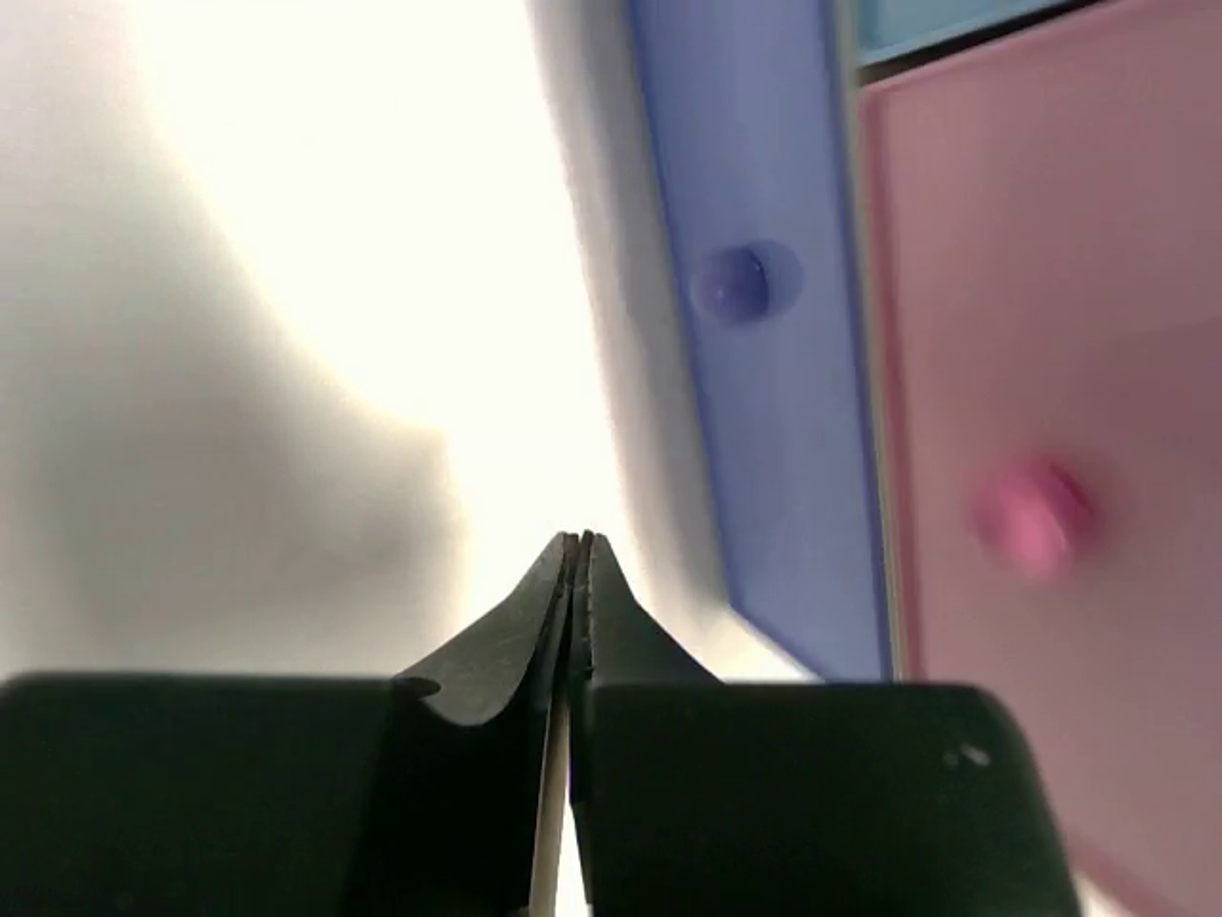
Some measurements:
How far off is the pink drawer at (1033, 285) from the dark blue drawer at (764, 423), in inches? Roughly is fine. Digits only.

4

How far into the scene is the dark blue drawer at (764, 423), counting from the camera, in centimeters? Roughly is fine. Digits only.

20

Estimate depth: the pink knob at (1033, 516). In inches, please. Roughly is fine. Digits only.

5

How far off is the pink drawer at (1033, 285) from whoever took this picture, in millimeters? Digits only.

114

